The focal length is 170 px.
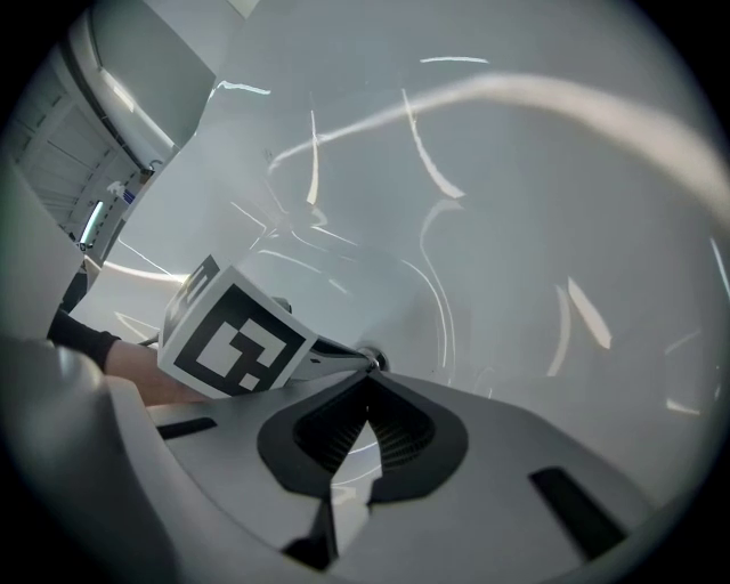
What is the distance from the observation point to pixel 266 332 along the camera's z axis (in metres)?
0.086

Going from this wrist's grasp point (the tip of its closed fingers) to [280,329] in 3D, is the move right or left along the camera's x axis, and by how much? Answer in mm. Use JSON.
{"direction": "left", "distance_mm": 42}

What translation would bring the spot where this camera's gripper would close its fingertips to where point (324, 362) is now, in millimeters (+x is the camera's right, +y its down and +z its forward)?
(-31, 12, 39)

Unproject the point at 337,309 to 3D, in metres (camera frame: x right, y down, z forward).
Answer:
(-0.047, 0.032, 0.272)

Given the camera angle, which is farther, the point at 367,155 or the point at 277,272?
the point at 277,272

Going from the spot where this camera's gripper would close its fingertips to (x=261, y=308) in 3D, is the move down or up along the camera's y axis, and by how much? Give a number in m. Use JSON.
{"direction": "up", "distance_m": 0.043}

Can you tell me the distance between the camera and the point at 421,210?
0.159 meters

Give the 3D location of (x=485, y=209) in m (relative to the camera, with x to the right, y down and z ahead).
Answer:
(0.095, -0.064, 0.114)

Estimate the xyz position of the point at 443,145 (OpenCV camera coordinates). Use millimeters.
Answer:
(60, -114, 106)

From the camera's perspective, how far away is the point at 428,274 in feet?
0.593

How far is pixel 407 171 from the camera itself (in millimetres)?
146

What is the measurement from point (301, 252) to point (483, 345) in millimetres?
339

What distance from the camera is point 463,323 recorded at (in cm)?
15.1

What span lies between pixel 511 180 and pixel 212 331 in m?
0.205

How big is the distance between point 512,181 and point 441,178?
0.057m

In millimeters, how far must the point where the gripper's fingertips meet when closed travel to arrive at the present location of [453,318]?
110

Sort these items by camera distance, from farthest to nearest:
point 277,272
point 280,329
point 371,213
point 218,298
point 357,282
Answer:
point 277,272, point 357,282, point 371,213, point 280,329, point 218,298

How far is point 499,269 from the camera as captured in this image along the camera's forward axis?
119mm

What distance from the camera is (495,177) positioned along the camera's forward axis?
94mm

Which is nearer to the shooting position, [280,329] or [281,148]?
[280,329]

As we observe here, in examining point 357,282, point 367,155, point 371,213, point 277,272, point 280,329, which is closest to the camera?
point 280,329

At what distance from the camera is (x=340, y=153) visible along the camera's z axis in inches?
7.27

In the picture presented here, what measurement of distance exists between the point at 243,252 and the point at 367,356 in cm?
59.6

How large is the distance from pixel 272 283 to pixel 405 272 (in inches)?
13.97

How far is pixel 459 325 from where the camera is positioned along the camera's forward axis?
15.5 cm

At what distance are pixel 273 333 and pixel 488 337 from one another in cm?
16.4
